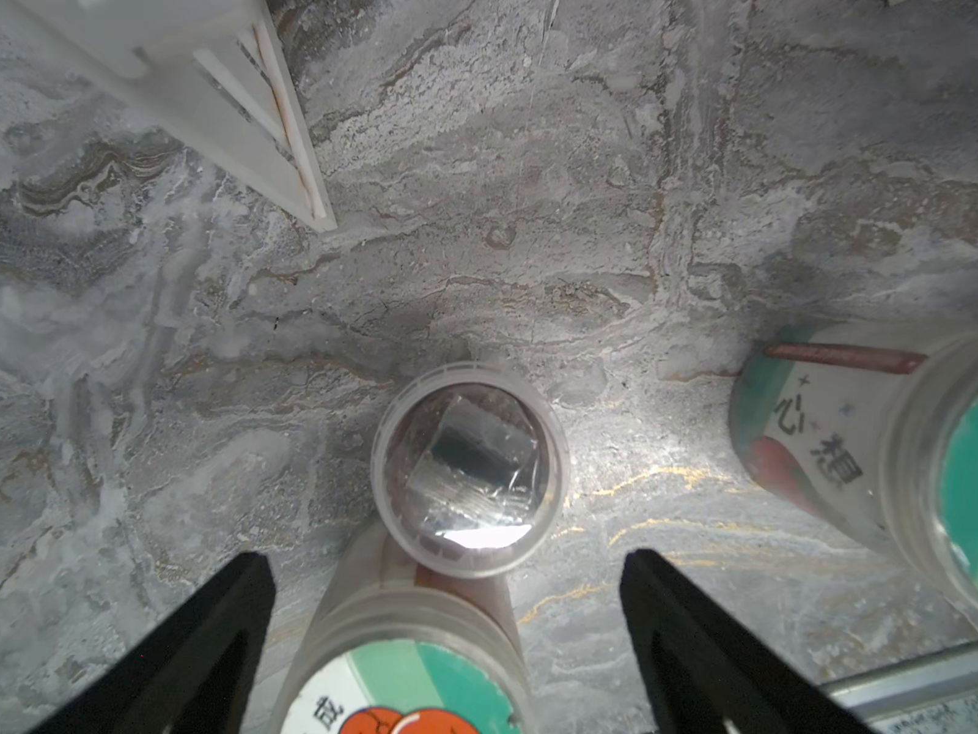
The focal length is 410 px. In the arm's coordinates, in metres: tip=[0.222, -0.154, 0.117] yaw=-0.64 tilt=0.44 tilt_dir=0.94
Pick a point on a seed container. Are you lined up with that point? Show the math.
Seed container: at (469, 470)
Where the gripper would land: (449, 492)
Error right in the picture ≈ 0.008 m
Error up in the picture ≈ 0.008 m
Picture right, in the arm's axes = (cos(yaw), sin(yaw)) = (cos(-0.64), sin(-0.64)) = (0.802, -0.597)
Picture up, in the arm's axes = (-sin(yaw), cos(yaw)) = (0.597, 0.802)
Move = error right × picture right + error up × picture up = 0.008 × (0.802, -0.597) + 0.008 × (0.597, 0.802) = (0.011, 0.002) m
New position = tip + move = (0.222, -0.154) + (0.011, 0.002) = (0.233, -0.152) m
Distance to move = √(0.011² + 0.002²) = 0.011 m
Lined up (within 0.02 m)? 0.011 < 0.02, so yes
